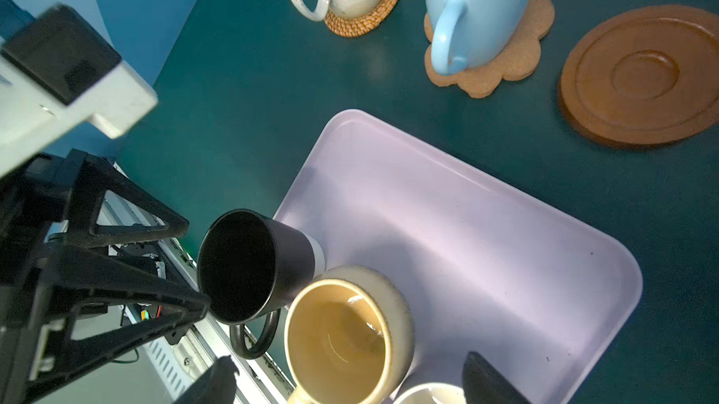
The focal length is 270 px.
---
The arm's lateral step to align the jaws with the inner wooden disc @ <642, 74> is 0.25m right.
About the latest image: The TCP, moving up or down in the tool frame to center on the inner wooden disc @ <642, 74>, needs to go 0.09m up.
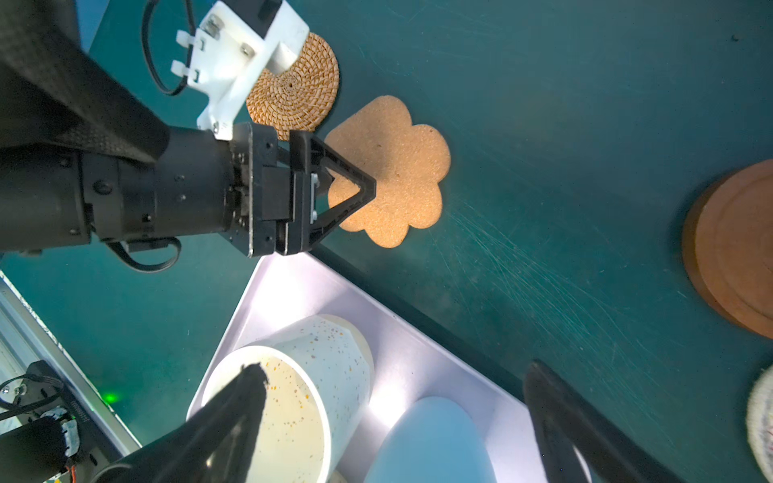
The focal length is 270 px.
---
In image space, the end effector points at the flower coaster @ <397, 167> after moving up.
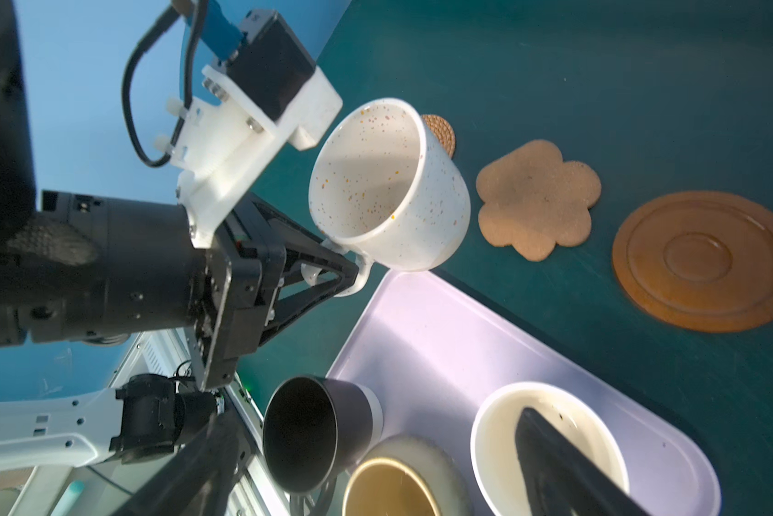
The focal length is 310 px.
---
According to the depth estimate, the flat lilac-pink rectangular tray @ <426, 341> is 0.34m from the camera.
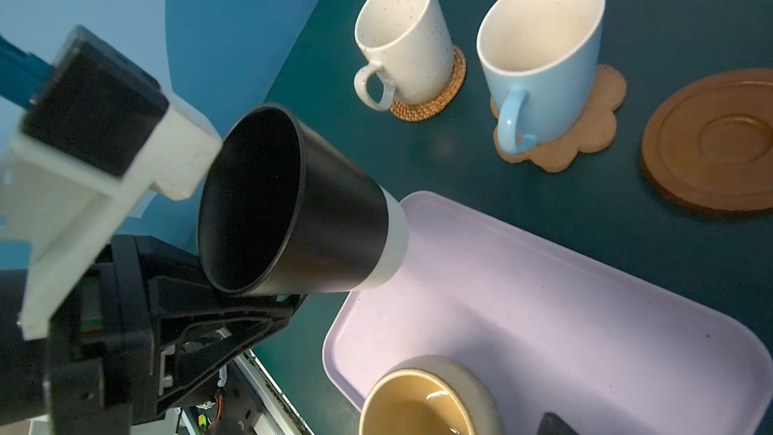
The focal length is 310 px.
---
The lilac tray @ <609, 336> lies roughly 0.23m from the fingertips.
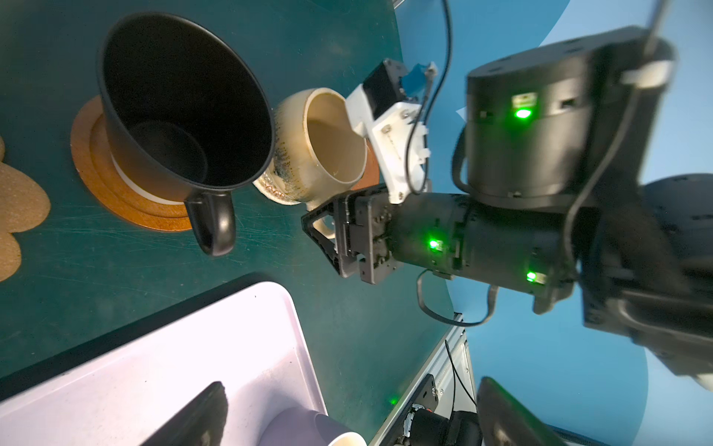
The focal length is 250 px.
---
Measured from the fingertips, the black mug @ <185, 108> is 0.22m away.
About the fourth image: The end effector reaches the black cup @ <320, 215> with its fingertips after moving 0.03m left, 0.04m up and 0.07m forward.
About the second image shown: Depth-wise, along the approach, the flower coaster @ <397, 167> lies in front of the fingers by 0.17m.
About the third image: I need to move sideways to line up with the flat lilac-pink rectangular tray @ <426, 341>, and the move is 0.07m right.
